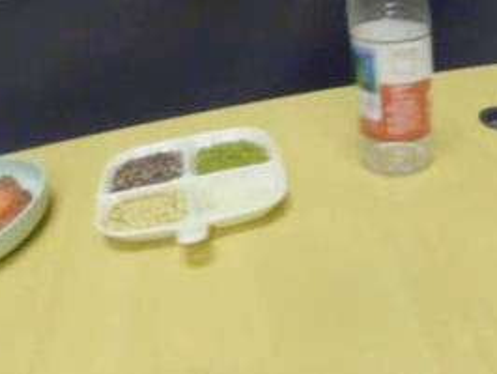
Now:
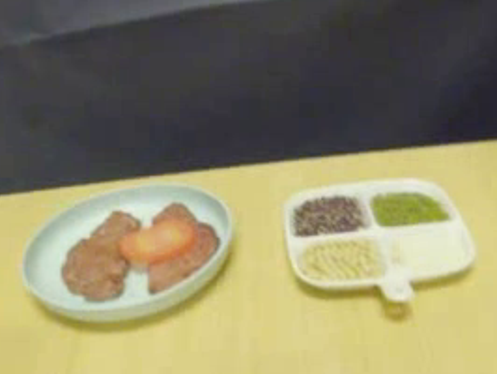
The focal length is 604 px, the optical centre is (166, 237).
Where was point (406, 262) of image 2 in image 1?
[214, 207]
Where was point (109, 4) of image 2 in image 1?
out of view
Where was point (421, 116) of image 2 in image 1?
[272, 75]
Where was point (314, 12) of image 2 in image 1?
out of view
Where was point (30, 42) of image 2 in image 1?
out of view
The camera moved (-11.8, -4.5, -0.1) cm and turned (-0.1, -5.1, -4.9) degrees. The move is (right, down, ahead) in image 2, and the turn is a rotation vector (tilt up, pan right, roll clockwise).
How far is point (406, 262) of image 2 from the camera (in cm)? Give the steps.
In image 1: (214, 207)
Lens distortion: too large to triangulate
Depth ≈ 47.0 cm
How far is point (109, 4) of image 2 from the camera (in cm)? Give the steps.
In image 1: out of view, so can't triangulate
Depth ≈ 72.1 cm
